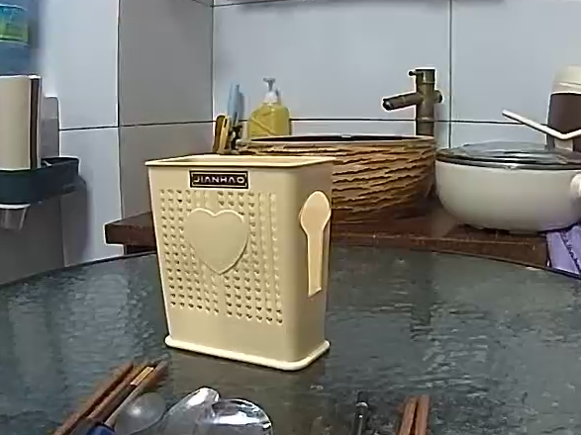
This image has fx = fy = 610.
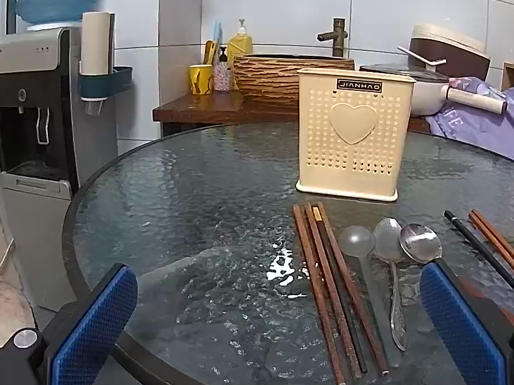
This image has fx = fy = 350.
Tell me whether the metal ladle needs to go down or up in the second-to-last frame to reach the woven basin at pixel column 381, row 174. up
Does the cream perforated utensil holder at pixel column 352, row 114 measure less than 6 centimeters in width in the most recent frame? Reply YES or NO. NO
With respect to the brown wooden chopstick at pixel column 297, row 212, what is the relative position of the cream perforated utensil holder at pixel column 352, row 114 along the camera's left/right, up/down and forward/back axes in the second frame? 6.6 centimeters right, 11.4 centimeters up, 1.6 centimeters forward
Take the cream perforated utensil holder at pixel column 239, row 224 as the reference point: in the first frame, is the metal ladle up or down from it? down
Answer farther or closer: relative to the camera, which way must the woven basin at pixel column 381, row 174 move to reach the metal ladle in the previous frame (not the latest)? closer
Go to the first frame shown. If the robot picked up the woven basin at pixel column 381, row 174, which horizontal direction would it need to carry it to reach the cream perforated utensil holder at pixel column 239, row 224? left
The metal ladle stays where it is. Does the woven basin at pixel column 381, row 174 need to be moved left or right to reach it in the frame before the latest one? left
